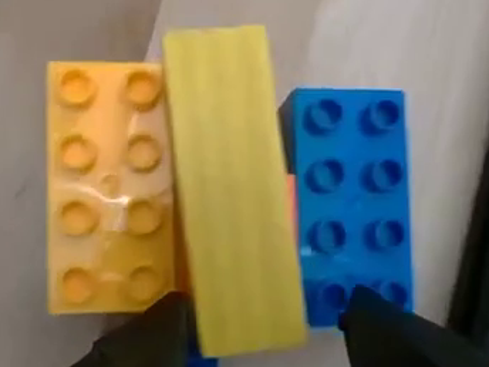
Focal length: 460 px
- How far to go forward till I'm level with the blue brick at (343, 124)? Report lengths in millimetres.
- 26 millimetres
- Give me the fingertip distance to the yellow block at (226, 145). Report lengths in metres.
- 0.04 metres
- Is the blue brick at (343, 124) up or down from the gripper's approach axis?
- Up
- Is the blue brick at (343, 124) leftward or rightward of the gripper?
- Right
